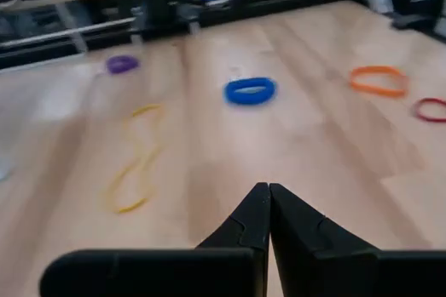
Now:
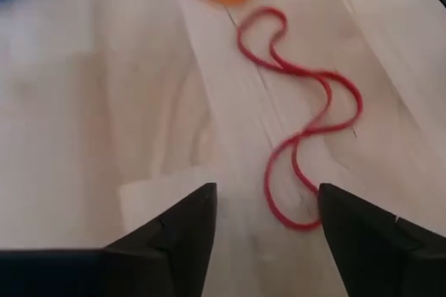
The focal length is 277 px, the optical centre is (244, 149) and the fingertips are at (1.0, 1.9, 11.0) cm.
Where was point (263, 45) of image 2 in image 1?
[437, 114]
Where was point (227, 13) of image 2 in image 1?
[397, 101]
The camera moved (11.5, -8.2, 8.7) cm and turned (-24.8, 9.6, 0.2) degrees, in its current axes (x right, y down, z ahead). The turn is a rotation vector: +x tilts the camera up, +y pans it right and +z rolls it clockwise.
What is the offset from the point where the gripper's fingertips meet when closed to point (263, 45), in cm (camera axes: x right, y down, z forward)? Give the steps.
Same point in image 1: (437, 114)
Lens distortion: small
Without the rotation = (437, 114) rotated by (24.8, -9.6, -0.2) degrees = (398, -13)
Disparity in x = 398 − 263 = 135 px
Pixels from centre = 398 − 244 = 154 px
Depth = (focal length × move right − pixels from centre × move ahead) ÷ disparity = (277 × 11.5 − 154 × 8.7) ÷ 135 = (3185.5 − 1339.8) ÷ 135 = 1845.7 ÷ 135 = 13.7 cm
Right of the camera = (x − centre x) × depth ÷ focal length = (263 − 244) × 13.7 ÷ 277 = 0.9 cm
Down from the camera = (y − centre y) × depth ÷ focal length = (45 − 149) × 13.7 ÷ 277 = -5.1 cm
Offset = (right, down, depth) − fingertips = (0.9, -5.1, 13.7) − (1.0, 1.9, 11.0) = (-0.1, -7.0, 2.7) cm
Between the fingers? no
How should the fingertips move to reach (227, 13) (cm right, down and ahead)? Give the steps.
Same point in image 1: (397, 101)
Lens distortion: small
Without the rotation = (397, 101) rotated by (24.8, -9.6, -0.2) degrees = (362, -32)
Disparity in x = 362 − 227 = 135 px
Pixels from centre = 362 − 244 = 118 px
Depth = (focal length × move right − pixels from centre × move ahead) ÷ disparity = (277 × 11.5 − 118 × 8.7) ÷ 135 = (3185.5 − 1026.6) ÷ 135 = 2158.9 ÷ 135 = 16.0 cm
Right of the camera = (x − centre x) × depth ÷ focal length = (227 − 244) × 16.0 ÷ 277 = -1.0 cm
Down from the camera = (y − centre y) × depth ÷ focal length = (13 − 149) × 16.0 ÷ 277 = -7.9 cm
Offset = (right, down, depth) − fingertips = (-1.0, -7.9, 16.0) − (1.0, 1.9, 11.0) = (-2.0, -9.8, 5.0) cm
Between the fingers? no
